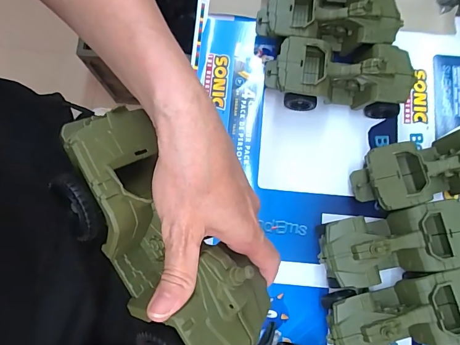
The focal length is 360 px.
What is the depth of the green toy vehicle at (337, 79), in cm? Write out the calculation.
Endpoints: (264, 67), (414, 80)
Real span ≈ 20.6 cm
Span in pixels = √((414 - 264)² + (80 - 67)²) = 151 px
Depth = focal length × real span / span in pixels = 360 × 20.6 / 151 = 49.1 cm
